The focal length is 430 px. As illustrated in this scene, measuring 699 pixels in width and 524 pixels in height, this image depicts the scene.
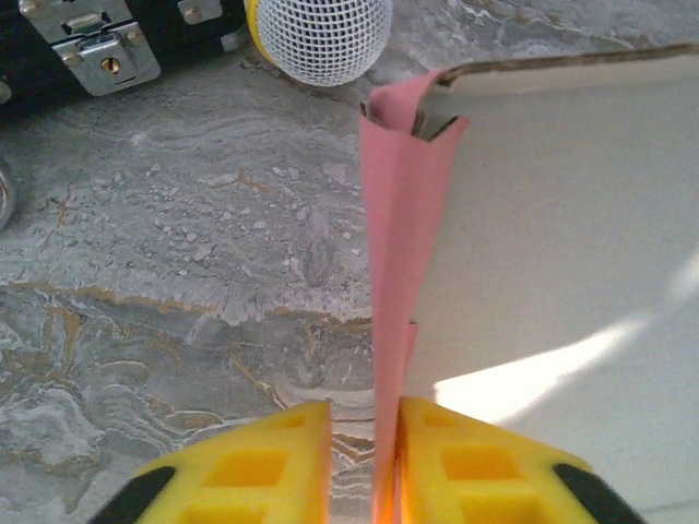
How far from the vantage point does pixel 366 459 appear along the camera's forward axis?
5.29 inches

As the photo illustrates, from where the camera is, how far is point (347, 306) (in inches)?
5.84

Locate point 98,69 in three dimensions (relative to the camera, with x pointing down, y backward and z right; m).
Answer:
(-0.064, -0.140, -0.085)

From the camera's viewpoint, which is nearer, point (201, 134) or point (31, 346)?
point (31, 346)

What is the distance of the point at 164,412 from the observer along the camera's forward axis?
13.6cm

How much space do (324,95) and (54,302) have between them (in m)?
0.12

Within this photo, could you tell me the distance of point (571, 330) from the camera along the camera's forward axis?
0.13 metres

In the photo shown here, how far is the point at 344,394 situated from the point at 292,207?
2.71 inches

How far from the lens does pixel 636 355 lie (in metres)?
0.13

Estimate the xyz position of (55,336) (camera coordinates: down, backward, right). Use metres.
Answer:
(0.025, -0.141, -0.100)

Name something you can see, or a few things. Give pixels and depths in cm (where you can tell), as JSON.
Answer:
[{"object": "paper box", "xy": [546, 218]}, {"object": "black case", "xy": [99, 45], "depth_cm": 13.4}]

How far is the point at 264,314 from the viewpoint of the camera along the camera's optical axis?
146 mm

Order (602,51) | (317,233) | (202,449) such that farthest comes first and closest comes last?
1. (602,51)
2. (317,233)
3. (202,449)

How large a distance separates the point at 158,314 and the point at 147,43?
9.3cm

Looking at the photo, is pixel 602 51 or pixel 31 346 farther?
pixel 602 51

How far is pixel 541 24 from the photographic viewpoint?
0.19m

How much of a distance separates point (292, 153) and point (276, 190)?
17 millimetres

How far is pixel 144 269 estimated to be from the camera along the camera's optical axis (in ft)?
0.49
